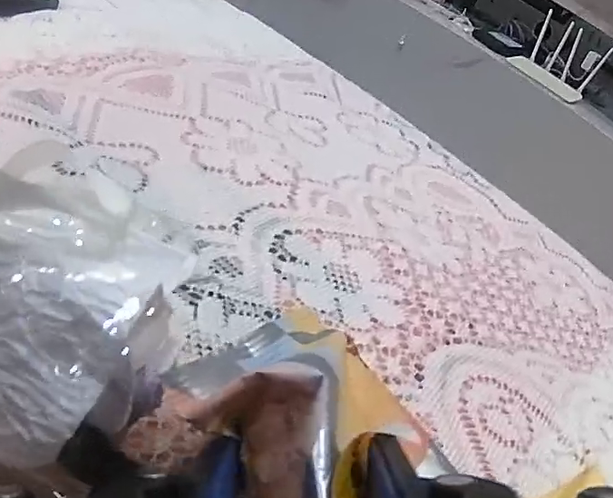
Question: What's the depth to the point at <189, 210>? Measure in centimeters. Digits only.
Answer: 25.5

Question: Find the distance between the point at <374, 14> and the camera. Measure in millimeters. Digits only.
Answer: 1675

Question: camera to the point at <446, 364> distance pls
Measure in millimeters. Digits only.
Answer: 242

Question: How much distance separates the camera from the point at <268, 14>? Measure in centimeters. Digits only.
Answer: 187.2

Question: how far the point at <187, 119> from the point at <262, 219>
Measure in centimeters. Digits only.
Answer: 7.7

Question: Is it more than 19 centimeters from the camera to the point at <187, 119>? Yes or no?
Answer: Yes

